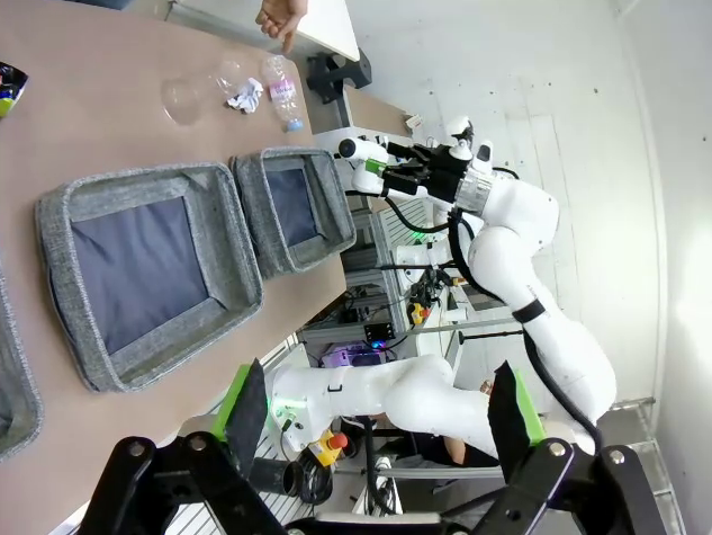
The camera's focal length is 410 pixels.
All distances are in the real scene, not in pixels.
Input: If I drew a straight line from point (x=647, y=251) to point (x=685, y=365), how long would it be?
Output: 33 in
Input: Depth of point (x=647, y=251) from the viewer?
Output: 91 in
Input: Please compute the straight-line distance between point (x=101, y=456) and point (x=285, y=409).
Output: 21 in
